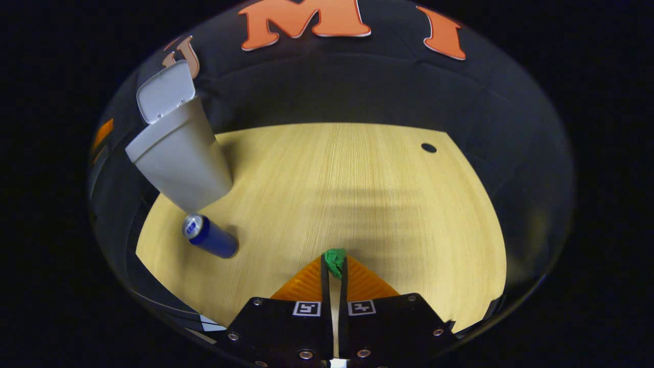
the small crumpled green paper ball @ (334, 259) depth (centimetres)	13.1
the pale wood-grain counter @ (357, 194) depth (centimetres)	27.3
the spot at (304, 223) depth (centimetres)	24.7
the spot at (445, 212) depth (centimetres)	23.5
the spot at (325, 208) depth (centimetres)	26.1
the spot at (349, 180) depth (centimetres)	29.4
